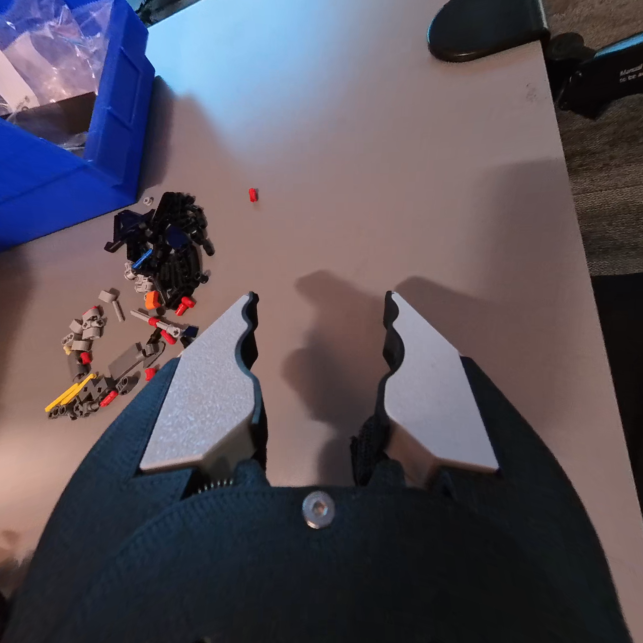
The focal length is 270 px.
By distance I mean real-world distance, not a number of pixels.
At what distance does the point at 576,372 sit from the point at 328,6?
0.353 metres

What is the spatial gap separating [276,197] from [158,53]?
30.4 cm

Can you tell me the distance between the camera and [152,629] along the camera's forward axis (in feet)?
0.121

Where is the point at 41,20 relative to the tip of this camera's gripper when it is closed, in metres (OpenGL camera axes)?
(-0.269, 0.274, -0.108)

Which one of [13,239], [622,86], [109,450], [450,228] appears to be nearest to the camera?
[109,450]

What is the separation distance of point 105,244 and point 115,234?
0.020 meters

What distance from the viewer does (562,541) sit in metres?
0.048

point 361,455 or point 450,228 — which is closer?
point 361,455

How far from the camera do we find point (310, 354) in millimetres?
171

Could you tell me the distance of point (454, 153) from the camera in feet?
0.564

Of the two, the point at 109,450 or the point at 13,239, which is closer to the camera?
the point at 109,450

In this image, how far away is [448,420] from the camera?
6.9cm

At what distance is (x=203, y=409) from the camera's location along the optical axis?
0.072m

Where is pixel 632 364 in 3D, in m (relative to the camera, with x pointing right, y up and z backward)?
(0.239, -0.033, -0.207)

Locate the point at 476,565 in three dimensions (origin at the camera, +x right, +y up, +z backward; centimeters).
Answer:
(2.4, -3.8, -4.3)

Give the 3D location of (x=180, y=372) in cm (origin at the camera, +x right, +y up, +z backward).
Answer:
(-4.4, -1.6, -8.4)

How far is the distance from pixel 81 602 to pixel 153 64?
483mm

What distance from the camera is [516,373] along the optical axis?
0.437ft

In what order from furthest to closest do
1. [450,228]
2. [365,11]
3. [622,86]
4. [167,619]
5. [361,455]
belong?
[365,11] > [622,86] > [450,228] > [361,455] > [167,619]

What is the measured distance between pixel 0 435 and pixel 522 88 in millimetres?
494

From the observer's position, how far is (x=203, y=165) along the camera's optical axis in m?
0.250

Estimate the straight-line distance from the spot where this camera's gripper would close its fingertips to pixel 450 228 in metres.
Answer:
0.087

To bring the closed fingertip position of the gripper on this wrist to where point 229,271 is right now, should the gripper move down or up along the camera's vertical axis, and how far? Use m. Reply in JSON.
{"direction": "up", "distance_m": 0.023}

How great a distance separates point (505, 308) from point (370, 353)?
0.074 metres

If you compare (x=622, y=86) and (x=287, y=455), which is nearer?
(x=287, y=455)

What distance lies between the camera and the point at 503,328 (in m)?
0.140

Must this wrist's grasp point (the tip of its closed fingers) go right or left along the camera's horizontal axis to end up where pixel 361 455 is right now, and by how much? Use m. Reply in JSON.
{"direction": "right", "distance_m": 0.021}
